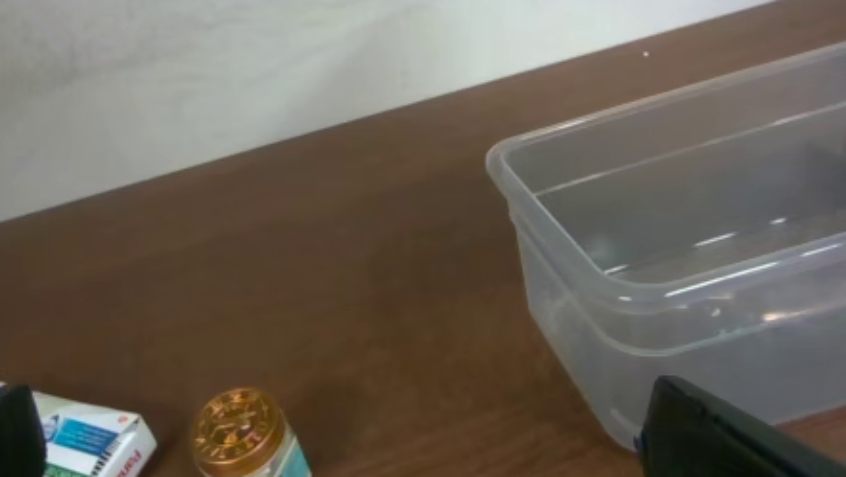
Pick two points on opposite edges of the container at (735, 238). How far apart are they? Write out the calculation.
Real size ≈ 15.9 cm
Edge pixels: (719, 79), (811, 412)
Size in pixels = √((811 − 719)² + (412 − 79)²) = 345 px
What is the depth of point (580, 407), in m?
0.293
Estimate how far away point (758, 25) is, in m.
0.611
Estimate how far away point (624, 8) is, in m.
0.632
